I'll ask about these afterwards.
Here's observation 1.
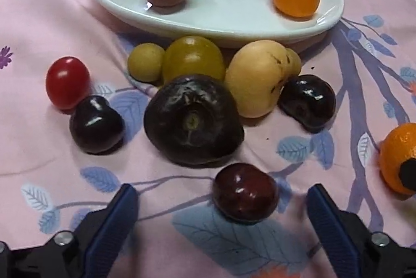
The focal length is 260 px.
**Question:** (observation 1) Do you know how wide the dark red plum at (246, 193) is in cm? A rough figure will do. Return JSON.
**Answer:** {"answer_cm": 3}

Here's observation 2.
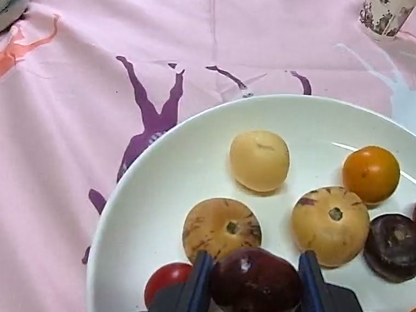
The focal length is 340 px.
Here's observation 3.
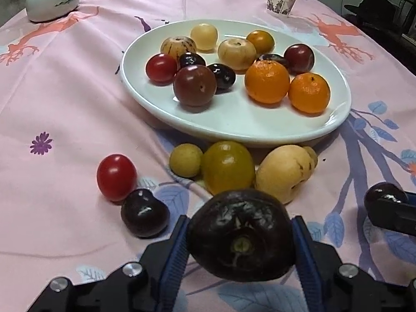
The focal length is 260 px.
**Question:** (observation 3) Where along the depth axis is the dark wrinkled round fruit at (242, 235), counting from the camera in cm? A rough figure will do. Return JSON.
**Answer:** {"answer_cm": 10}

